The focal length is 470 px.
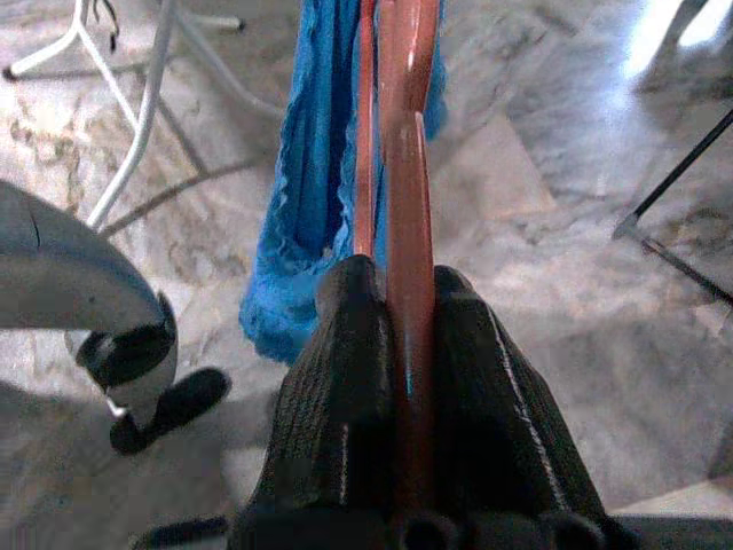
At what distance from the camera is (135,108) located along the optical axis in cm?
109.9

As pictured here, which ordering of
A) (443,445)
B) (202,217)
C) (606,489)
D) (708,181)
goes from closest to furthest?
(443,445), (606,489), (202,217), (708,181)

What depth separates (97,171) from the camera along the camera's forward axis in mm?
1003

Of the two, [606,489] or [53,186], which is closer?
[606,489]

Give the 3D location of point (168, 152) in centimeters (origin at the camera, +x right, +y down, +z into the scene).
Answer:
(-43.9, -26.6, 104.1)

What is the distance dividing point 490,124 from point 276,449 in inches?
48.37

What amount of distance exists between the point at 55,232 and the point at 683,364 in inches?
40.84

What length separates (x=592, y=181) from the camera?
1114mm

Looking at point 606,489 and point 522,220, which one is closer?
point 606,489

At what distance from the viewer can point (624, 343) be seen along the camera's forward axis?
2.995ft

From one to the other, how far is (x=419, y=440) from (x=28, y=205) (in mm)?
375

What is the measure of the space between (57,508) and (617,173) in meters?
1.310

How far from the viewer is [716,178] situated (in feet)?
3.815

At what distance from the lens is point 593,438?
812mm

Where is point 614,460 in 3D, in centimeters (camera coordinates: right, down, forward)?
(43.0, 32.4, 79.7)

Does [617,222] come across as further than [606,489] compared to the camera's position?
Yes

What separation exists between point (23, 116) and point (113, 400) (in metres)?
0.873

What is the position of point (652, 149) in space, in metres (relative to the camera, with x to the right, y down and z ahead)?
(0.741, -0.315, 1.191)

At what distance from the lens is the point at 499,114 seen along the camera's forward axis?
1197 millimetres

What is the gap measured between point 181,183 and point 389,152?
1017 mm

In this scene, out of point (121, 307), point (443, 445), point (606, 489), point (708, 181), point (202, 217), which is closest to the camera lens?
point (443, 445)

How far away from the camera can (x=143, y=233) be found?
939 mm

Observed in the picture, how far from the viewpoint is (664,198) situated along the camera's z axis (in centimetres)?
111.2
